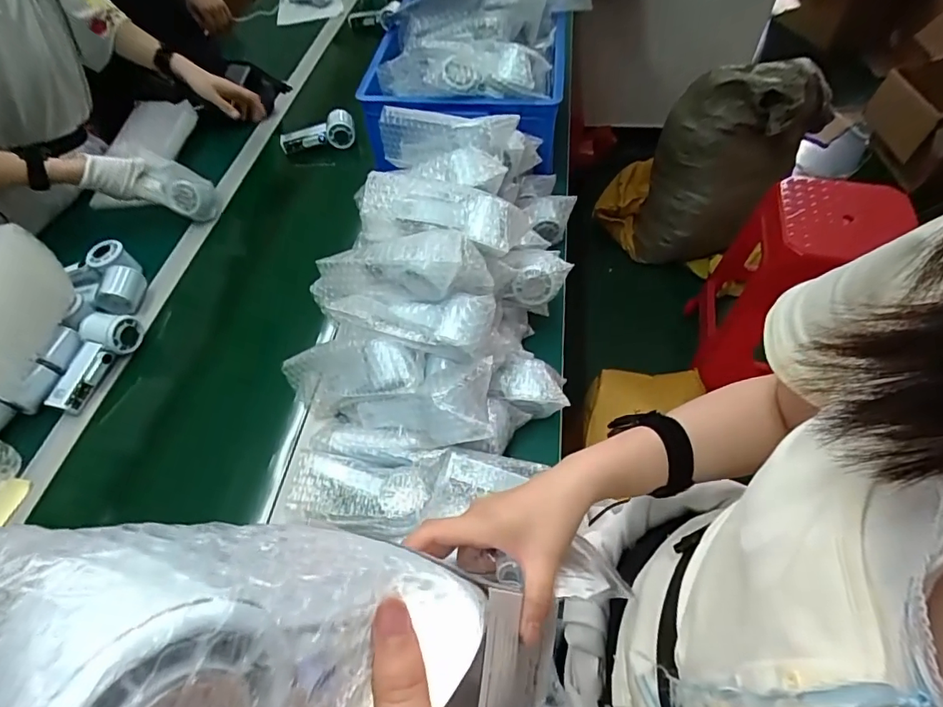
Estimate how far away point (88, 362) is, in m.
0.686
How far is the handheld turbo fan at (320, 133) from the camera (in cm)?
103.5
